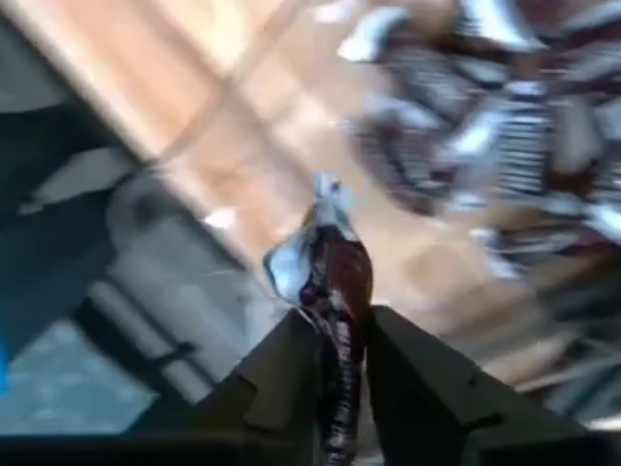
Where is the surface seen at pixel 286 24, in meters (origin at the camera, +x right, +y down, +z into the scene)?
(-0.013, -0.109, 0.269)

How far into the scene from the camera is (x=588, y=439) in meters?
0.037

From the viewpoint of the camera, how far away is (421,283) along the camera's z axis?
1.008 ft

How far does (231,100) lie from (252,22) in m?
0.048

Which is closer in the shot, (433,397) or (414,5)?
(433,397)

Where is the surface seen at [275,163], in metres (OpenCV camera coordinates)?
(-0.022, -0.043, 0.316)

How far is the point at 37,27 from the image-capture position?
0.353 m

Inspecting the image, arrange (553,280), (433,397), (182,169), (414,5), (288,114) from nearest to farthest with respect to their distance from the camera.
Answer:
(433,397) → (414,5) → (553,280) → (288,114) → (182,169)

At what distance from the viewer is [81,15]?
330 mm

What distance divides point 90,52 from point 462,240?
0.270m

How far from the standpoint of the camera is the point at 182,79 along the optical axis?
1.043ft

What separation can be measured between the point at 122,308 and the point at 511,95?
1.529m

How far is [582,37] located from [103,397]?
189.0 centimetres

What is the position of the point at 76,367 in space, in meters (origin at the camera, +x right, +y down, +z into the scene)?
(-0.809, 0.465, 1.738)

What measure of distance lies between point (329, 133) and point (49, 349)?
5.689 feet

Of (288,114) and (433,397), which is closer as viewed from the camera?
(433,397)

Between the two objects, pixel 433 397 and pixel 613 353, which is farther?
pixel 613 353

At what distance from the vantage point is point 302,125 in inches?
11.57

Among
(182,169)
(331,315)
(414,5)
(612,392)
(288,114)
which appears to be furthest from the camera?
(182,169)

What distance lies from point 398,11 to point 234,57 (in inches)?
3.92

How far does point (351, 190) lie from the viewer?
0.299m

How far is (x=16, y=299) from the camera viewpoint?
2.402 feet

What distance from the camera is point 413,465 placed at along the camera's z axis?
75mm
